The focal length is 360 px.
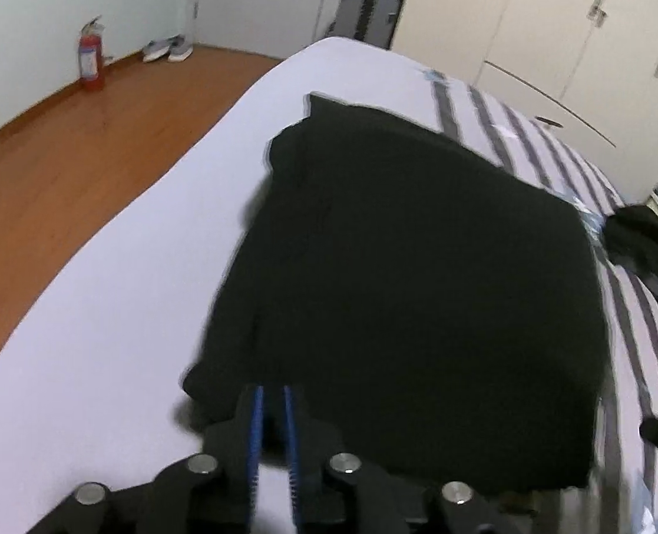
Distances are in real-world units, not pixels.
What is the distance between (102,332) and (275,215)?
5.31 inches

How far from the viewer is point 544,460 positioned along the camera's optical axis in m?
0.15

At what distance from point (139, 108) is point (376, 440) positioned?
5.264 ft

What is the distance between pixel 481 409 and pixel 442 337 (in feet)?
0.15

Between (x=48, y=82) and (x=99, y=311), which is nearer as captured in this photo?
(x=99, y=311)

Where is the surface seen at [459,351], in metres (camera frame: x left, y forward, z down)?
(-0.060, 0.154, 0.037)

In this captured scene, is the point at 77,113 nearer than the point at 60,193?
No

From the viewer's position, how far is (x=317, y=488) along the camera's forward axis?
69 millimetres

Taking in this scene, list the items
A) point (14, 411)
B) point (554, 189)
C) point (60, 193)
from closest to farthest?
point (14, 411) → point (554, 189) → point (60, 193)

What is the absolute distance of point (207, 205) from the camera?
29.1cm

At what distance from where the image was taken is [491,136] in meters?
0.62

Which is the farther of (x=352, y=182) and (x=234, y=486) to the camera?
(x=352, y=182)

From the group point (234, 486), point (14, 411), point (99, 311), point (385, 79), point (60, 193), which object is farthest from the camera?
point (60, 193)

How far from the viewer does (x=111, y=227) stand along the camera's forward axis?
0.25 m

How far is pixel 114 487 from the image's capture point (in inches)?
5.44

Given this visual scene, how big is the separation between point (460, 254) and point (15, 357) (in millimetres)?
273

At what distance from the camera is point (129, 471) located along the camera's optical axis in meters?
0.15

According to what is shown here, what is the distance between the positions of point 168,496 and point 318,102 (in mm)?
245

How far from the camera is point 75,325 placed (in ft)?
0.62

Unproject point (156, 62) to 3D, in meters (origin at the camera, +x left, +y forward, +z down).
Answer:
(0.929, 1.655, -1.201)

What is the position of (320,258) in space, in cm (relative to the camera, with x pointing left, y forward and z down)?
(0.4, 15.9, -0.4)

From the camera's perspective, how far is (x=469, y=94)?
799mm
